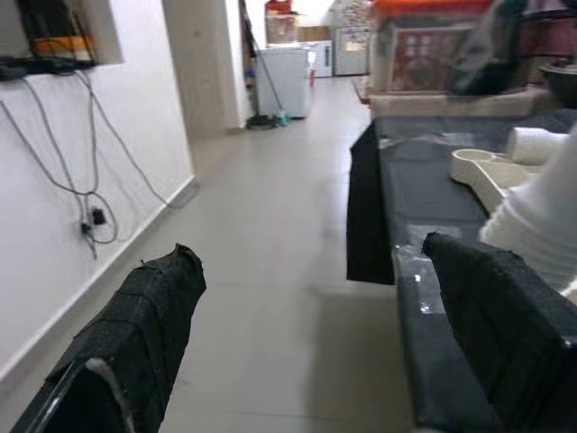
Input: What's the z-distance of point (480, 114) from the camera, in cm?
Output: Roughly 112.9 cm.
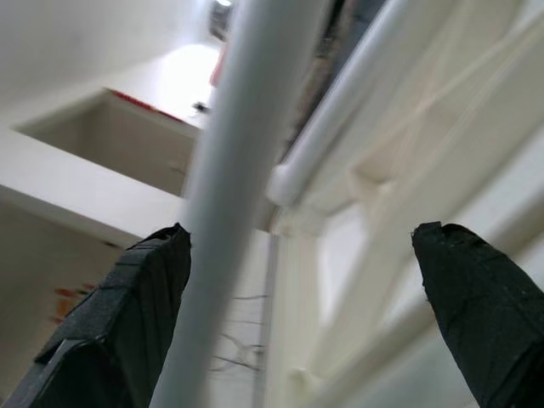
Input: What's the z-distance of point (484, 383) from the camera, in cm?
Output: Roughly 7.2 cm.
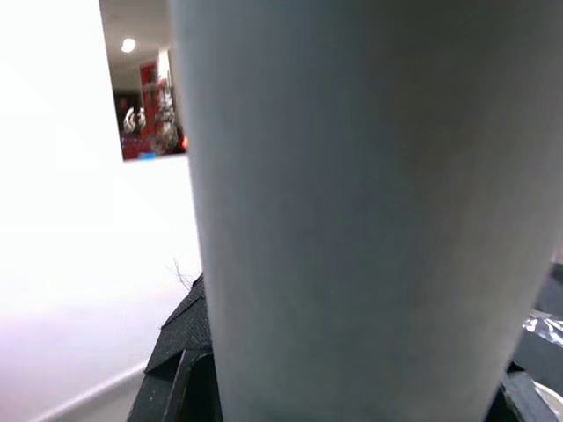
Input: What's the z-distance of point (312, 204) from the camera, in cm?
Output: Roughly 4.8 cm.
